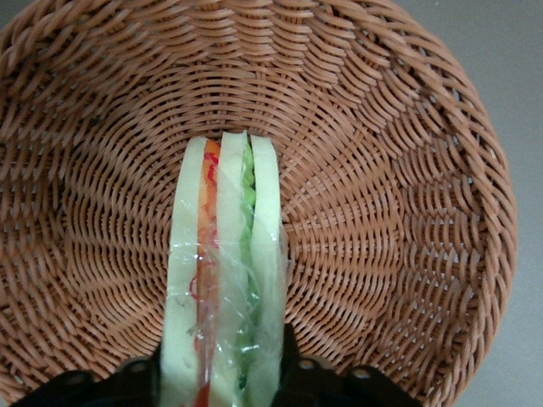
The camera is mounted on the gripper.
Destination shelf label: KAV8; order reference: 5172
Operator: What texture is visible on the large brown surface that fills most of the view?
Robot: It has a woven texture of interlaced strands.
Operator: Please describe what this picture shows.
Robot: A sandwich in clear wrapping is positioned between black gripper fingers over a round, brown wicker basket.
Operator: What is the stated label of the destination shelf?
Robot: KAV8
Operator: quick q: the spot at (521, 264) farther from cam than the sandwich @ (225, 280)?
Robot: Yep
Operator: how far between the sandwich @ (225, 280) and the spot at (366, 117)
No need to be exact.
Robot: 5 in
